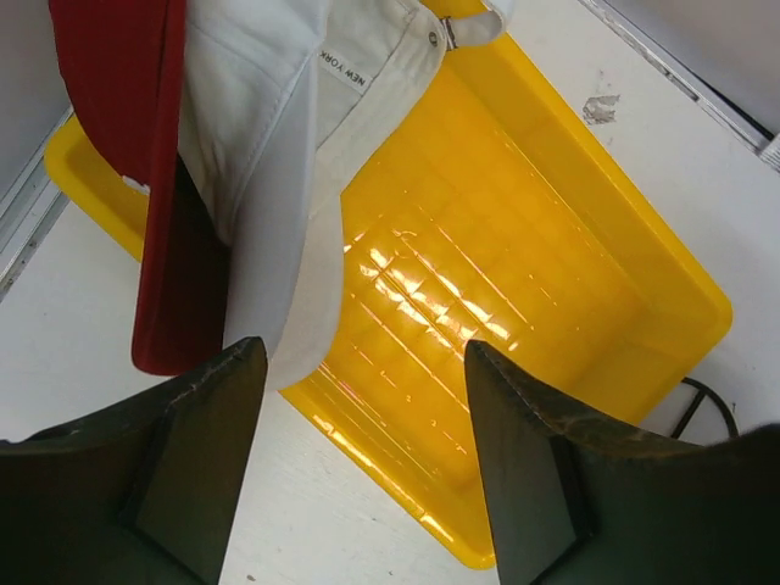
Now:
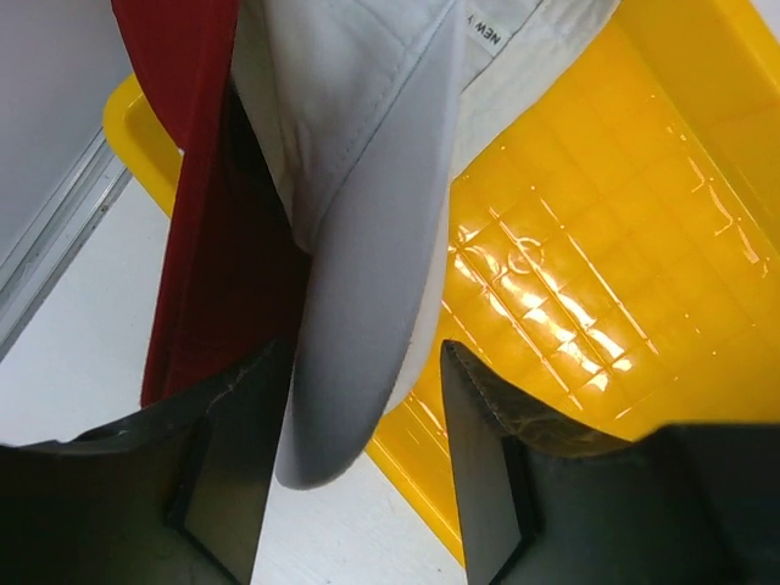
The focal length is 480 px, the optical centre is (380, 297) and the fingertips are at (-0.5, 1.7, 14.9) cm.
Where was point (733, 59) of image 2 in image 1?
[522, 90]
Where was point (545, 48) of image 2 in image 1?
[399, 87]
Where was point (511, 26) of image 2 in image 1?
[372, 72]
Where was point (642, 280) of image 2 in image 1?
[496, 254]
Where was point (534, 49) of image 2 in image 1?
[391, 88]
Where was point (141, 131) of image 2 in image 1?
[80, 162]
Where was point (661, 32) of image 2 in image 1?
[477, 72]
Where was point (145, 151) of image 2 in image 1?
[84, 181]
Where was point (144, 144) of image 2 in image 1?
[82, 174]
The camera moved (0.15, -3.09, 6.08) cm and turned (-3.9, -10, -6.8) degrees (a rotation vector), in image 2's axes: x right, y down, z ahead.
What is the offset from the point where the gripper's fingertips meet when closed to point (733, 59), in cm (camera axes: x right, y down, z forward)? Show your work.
In image 1: (522, 90)
Lens distortion: small
Without the rotation = (522, 90) rotated by (3.9, 10, 6.8) degrees = (655, 58)
Parallax in x = 655 - 733 = -78 px
Pixels from centre = 655 - 380 = 275 px
Depth = (focal length * move right - pixels from centre * move ahead) / parallax = (480 * 0.15 - 275 * 6.08) / (-78) = (72 - 1672) / (-78) = -1600 / (-78) = 20.5 cm
Right of the camera ~ 15.3 cm
Down from the camera ~ -10.3 cm
From the fingertips = (right, down, depth) - fingertips = (15.3, -10.3, 20.5) - (-0.5, 1.7, 14.9) = (15.8, -12.0, 5.6) cm
Would closing now pinch that exact spot? no
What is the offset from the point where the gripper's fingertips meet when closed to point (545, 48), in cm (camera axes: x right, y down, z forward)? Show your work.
In image 1: (399, 87)
Lens distortion: small
Without the rotation = (399, 87) rotated by (3.9, 10, 6.8) degrees = (515, 49)
Parallax in x = 515 - 545 = -30 px
Pixels from centre = 515 - 380 = 135 px
Depth = (focal length * move right - pixels from centre * move ahead) / parallax = (480 * 0.15 - 135 * 6.08) / (-30) = (72 - 820.8) / (-30) = -748.8 / (-30) = 25.0 cm
Right of the camera ~ 8.7 cm
Down from the camera ~ -13.1 cm
From the fingertips = (right, down, depth) - fingertips = (8.7, -13.1, 25.0) - (-0.5, 1.7, 14.9) = (9.2, -14.8, 10.1) cm
Would closing now pinch that exact spot? no
